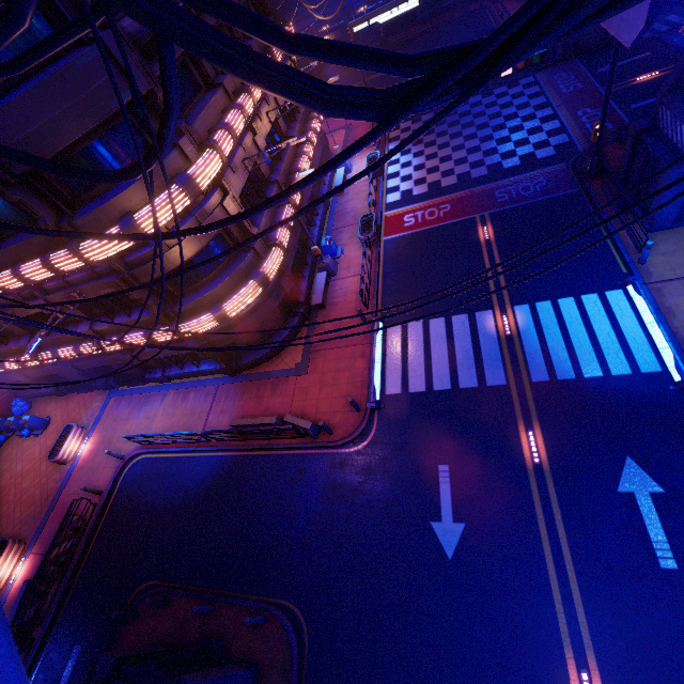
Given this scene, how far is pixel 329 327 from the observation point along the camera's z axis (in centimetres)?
1838

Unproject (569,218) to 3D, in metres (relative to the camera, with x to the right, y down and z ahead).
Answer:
(11.12, -6.05, 16.75)

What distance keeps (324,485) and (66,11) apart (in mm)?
16868

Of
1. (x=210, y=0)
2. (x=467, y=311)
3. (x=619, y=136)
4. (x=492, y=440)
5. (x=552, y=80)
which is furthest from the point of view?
(x=552, y=80)

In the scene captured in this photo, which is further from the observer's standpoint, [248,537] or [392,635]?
[248,537]

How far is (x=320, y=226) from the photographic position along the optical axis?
2352 cm

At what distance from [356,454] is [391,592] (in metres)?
4.68

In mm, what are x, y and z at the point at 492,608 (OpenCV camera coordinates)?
(4322, 7675, 9844)

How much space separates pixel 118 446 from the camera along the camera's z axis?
19328 mm

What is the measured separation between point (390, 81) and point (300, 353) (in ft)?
109

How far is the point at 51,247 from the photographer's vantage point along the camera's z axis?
41.1 ft

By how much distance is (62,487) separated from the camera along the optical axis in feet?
62.6

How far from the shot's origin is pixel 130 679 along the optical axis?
386 inches

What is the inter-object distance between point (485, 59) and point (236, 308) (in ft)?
46.1

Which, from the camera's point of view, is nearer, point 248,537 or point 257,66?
point 257,66

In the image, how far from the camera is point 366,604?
11.0 m

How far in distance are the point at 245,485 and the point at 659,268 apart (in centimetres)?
1921

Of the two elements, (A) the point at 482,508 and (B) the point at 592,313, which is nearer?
(A) the point at 482,508

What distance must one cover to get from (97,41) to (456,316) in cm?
1547

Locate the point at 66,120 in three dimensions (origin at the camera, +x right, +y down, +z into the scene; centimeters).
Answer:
(-778, -627, 966)

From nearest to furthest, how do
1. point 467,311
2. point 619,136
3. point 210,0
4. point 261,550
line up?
point 210,0 → point 261,550 → point 467,311 → point 619,136

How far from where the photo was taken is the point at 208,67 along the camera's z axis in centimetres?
1501

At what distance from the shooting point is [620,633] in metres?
8.69
